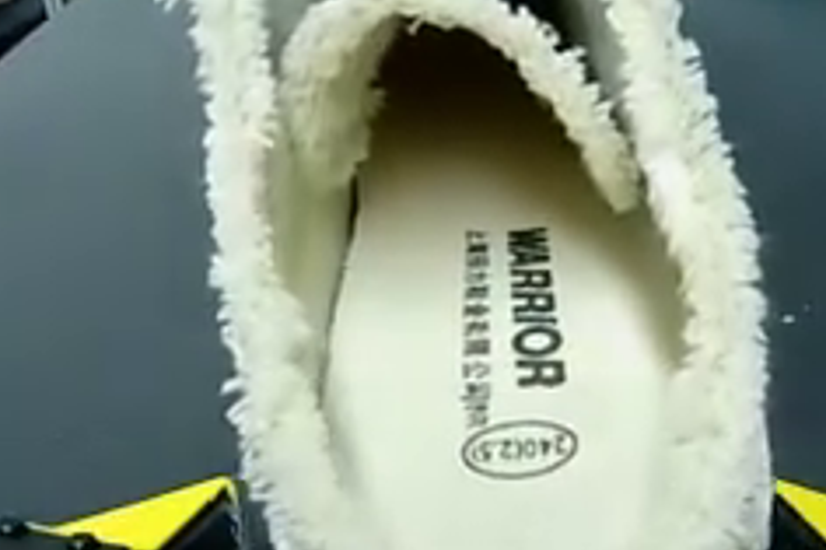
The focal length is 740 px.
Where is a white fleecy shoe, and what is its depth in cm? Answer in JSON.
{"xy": [491, 253], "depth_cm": 14.8}
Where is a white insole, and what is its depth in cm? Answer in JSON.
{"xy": [498, 411], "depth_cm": 11.5}
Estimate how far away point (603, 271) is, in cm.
13.9
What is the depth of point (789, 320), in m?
0.162
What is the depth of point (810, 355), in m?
0.151
